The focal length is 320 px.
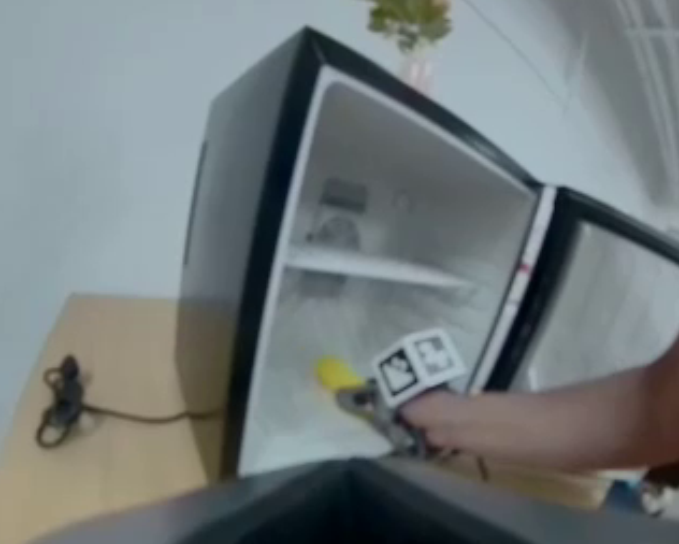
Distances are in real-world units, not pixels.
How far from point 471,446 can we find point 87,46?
1.12 meters

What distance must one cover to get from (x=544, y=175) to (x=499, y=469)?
177.2cm

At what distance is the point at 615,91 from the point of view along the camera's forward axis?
6.837 feet

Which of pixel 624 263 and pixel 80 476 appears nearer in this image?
pixel 80 476

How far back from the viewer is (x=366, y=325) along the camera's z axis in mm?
616

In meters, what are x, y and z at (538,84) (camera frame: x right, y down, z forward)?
(1.064, -1.032, 1.481)

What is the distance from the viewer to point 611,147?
2209mm

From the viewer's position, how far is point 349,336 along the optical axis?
23.53 inches

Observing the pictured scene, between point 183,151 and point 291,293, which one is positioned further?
point 183,151

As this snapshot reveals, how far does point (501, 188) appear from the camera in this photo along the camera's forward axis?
429 millimetres

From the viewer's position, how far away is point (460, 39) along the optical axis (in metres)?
1.14

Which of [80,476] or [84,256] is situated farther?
[84,256]

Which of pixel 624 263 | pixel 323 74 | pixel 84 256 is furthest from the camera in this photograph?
pixel 84 256

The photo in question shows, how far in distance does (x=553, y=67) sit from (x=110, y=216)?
2241 mm

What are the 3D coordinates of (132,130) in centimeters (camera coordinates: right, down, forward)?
(-52.1, -36.7, 71.3)

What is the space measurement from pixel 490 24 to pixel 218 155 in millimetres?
1544

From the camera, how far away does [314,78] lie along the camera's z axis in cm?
21.7

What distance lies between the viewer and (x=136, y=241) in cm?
78.8

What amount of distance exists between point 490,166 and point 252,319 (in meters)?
0.31

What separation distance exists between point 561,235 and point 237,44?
35.64 inches

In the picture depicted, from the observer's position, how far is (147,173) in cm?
76.1

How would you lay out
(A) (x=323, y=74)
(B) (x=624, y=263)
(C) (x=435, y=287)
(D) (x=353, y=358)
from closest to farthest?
(A) (x=323, y=74) < (B) (x=624, y=263) < (C) (x=435, y=287) < (D) (x=353, y=358)

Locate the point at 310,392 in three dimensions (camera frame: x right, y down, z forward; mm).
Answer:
(-48, 198, 508)
